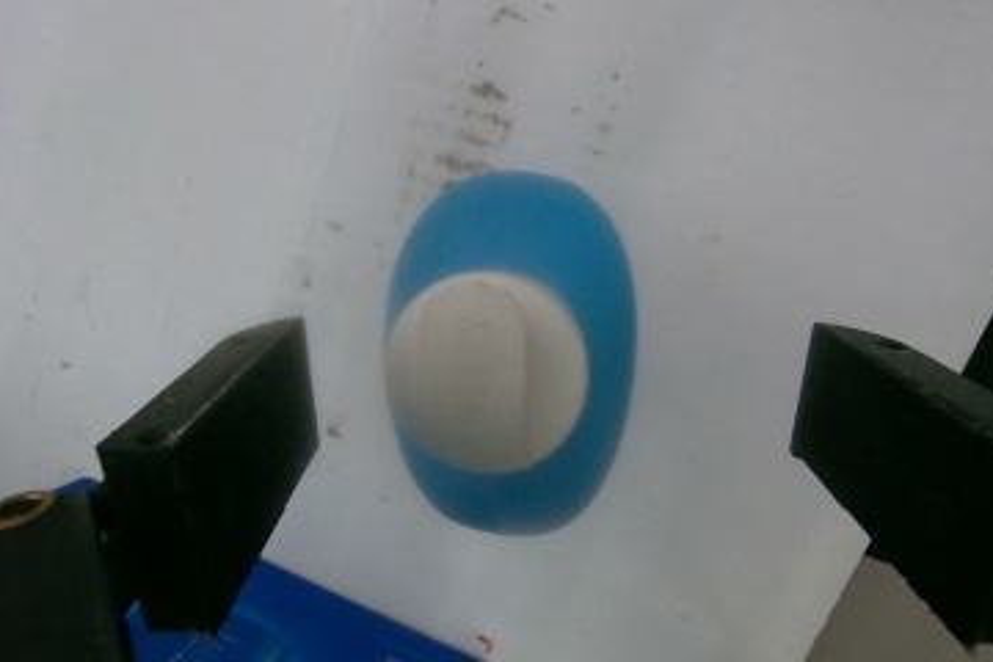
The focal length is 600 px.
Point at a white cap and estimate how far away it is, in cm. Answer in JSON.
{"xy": [486, 351], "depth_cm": 8.4}
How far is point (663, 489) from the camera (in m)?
0.285
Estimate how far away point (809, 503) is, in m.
0.276
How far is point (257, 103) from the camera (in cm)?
28.5
